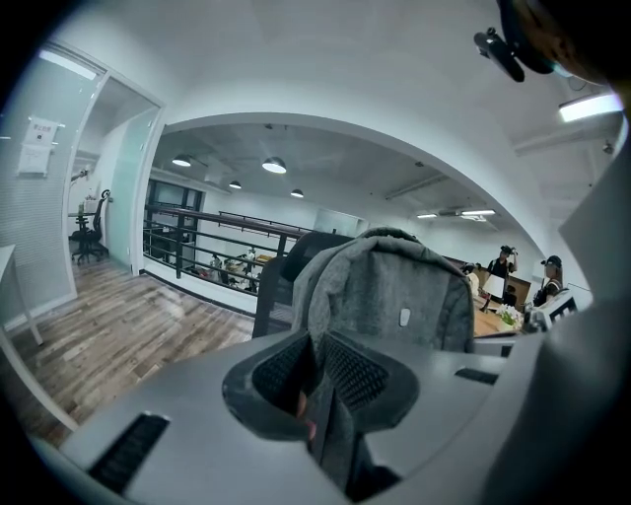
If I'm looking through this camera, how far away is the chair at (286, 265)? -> 0.41 m
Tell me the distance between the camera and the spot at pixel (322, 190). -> 5.73 m
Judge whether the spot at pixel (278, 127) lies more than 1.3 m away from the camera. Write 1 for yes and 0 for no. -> 1
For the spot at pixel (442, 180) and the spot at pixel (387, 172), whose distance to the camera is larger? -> the spot at pixel (387, 172)
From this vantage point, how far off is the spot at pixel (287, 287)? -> 0.45 m
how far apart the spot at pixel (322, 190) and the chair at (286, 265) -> 5.93 m
